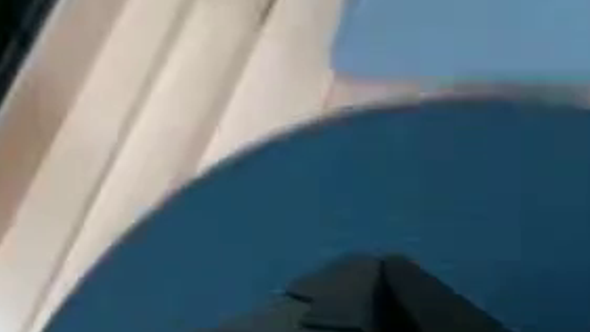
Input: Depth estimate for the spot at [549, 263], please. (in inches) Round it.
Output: 8 in.
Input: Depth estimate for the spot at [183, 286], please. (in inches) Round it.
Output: 10 in.
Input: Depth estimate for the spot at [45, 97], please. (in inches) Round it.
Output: 14 in.
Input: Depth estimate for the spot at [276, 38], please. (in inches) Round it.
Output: 11 in.
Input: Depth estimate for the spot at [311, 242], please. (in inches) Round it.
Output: 10 in.
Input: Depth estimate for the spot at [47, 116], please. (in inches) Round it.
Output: 13 in.
